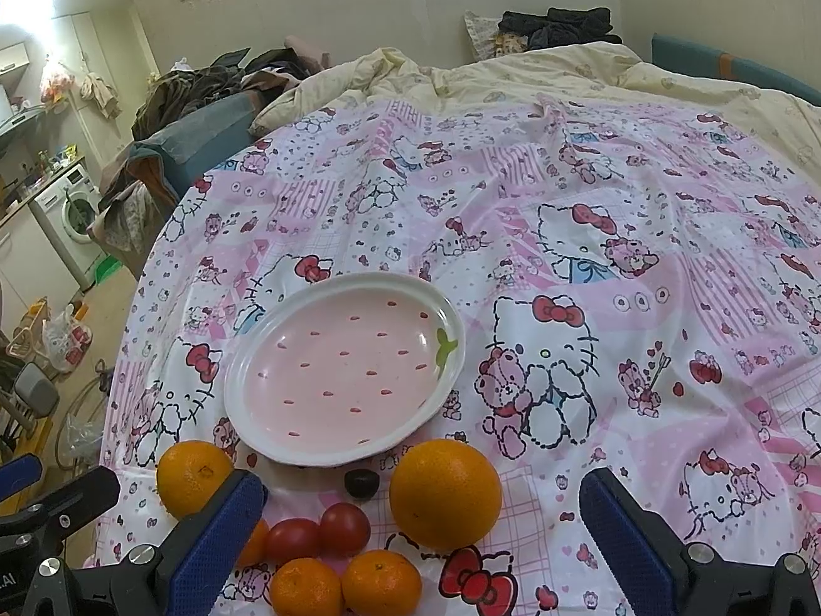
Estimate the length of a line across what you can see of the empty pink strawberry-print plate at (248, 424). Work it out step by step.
Actual size ≈ 19.3 cm
Opposite edges: (231, 423), (459, 315)
Size in the image = √((459 - 231)² + (423 - 315)²) = 252 px
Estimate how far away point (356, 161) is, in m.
0.539
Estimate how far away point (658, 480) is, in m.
0.194
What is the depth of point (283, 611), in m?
0.167
